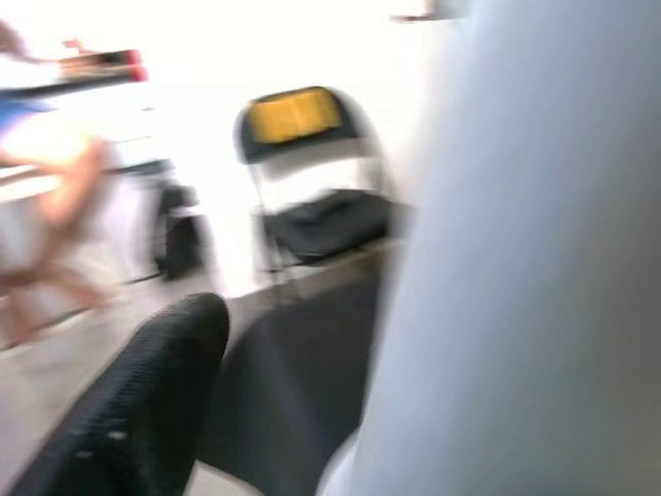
Prompt: Depth of the spot at column 485, row 192 from the viewer in inches? A rough figure will do. Don't use digits.
Response: two inches

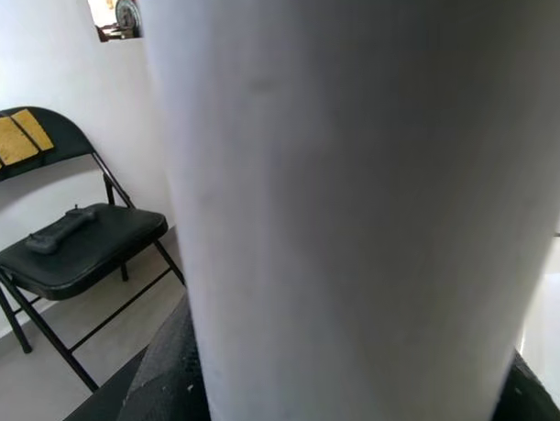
Prompt: Depth of the leg at column 354, row 193 from the viewer in inches? A rough figure will do. Don't use digits.
Response: two inches

